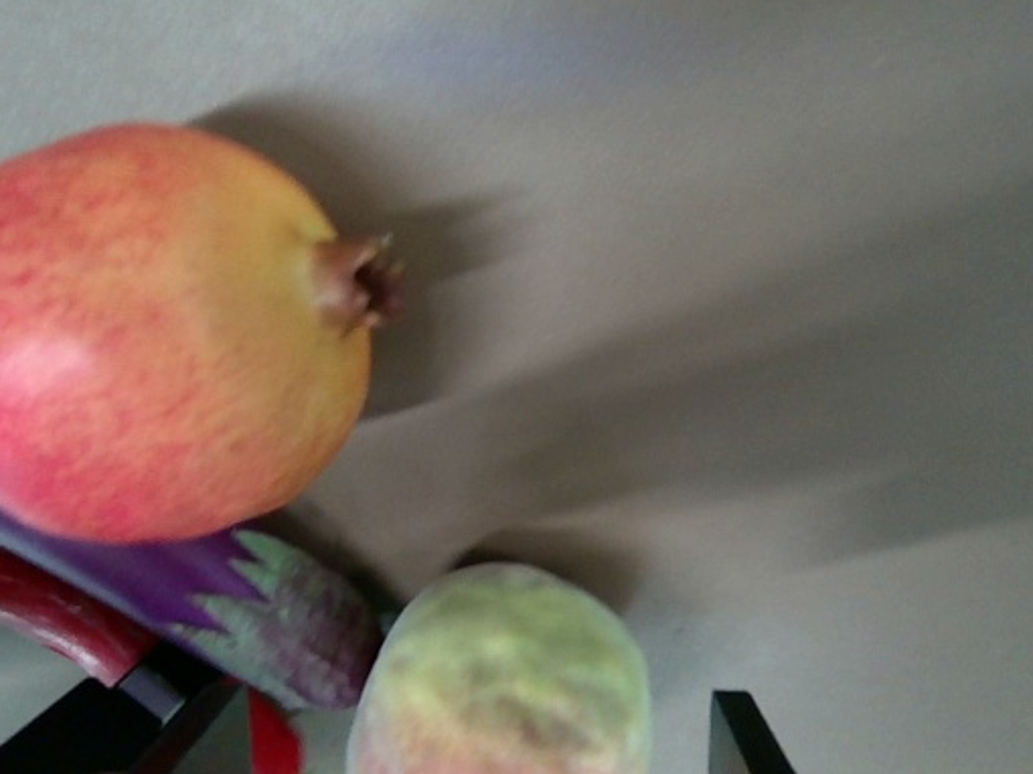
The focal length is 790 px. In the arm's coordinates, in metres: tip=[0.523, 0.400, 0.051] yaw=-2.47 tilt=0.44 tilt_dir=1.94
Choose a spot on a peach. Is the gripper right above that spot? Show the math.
Peach: pixel (499, 744)
Spot straight below the gripper: (492, 680)
Error right in the picture: about 0.003 m
Error up in the picture: about -0.007 m
Picture right, in the arm's axes = (cos(yaw), sin(yaw)) = (cos(-2.47), sin(-2.47)) = (-0.783, -0.622)
Picture up, in the arm's axes = (-sin(yaw), cos(yaw)) = (0.622, -0.783)
Move = error right * picture right + error up * picture up = 0.003 * (-0.783, -0.622) + (-0.007) * (0.622, -0.783) = (-0.007, 0.004) m
New position = tip + move = (0.523, 0.400) + (-0.007, 0.004) = (0.516, 0.404) m
Distance to move = sqrt((-0.007)^2 + 0.004^2) = 0.008 m
Lined up (within 0.02 m)? 0.008 < 0.02, so yes
